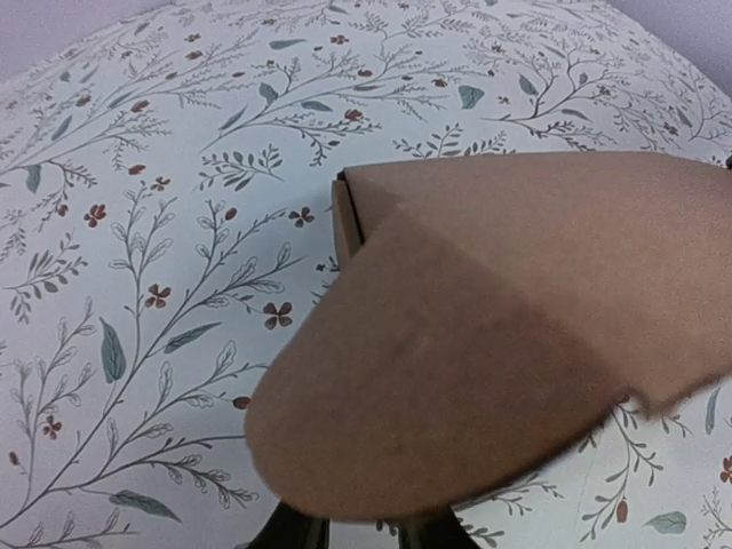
The surface at (69,174) sits 212 mm from the camera.
The surface at (148,52) sits 291 mm from the camera.
The surface at (125,357) sits 156 mm from the camera.
The surface at (111,181) sits 209 mm from the camera.
The surface at (257,300) sits 174 mm from the camera.
The surface at (668,134) sits 263 mm from the camera.
In this image, the depth of the surface at (135,33) is roughly 316 mm.
